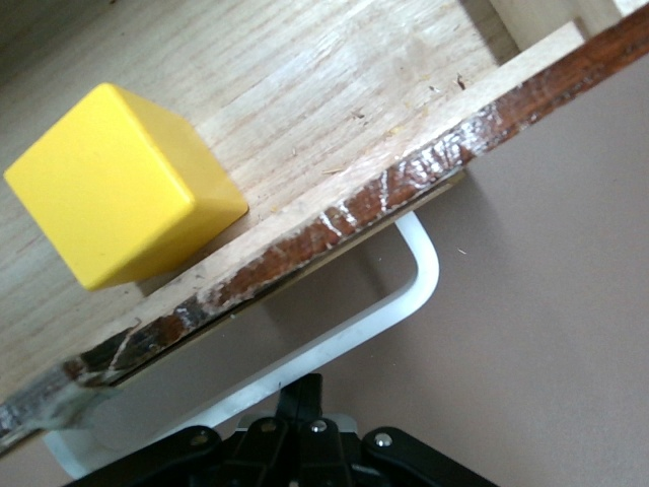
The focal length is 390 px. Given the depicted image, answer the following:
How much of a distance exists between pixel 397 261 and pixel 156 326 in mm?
195

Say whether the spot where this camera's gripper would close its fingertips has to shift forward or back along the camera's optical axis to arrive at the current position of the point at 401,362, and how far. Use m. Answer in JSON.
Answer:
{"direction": "forward", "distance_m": 0.117}

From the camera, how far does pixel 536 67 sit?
9.6 centimetres

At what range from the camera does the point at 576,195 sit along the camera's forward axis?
0.259 m

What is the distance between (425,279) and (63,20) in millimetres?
191

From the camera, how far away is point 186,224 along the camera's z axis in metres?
0.130

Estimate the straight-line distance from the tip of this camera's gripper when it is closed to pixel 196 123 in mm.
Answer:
125

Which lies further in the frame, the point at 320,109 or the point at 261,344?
the point at 261,344

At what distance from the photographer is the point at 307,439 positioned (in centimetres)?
10.9

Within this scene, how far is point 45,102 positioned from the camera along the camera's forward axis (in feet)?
0.583

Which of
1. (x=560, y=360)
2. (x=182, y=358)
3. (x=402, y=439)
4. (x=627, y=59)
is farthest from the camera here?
(x=182, y=358)

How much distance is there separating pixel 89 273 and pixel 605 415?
12.38 inches

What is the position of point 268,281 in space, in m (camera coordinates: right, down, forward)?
(-0.015, 0.009, 0.101)

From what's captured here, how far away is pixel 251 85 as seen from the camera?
165 millimetres

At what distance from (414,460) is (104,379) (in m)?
0.091

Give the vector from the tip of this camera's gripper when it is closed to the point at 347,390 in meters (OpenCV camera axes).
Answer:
(0.025, 0.042, 0.123)

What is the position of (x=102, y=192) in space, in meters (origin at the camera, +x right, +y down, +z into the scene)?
(-0.071, -0.018, 0.123)

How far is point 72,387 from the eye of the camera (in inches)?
4.38

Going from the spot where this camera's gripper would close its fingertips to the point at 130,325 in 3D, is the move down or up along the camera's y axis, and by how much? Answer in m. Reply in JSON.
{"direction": "up", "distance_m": 0.038}

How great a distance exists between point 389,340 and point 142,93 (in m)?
0.214

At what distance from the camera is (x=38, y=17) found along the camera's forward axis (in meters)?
0.174

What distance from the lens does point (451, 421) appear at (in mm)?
277

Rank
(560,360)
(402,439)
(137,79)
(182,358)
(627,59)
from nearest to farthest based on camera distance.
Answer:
1. (627,59)
2. (402,439)
3. (137,79)
4. (560,360)
5. (182,358)

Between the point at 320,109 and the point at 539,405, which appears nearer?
the point at 320,109

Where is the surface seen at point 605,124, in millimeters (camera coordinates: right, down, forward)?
(181, -81, 254)

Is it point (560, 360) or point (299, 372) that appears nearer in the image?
point (299, 372)

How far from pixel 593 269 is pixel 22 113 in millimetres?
336
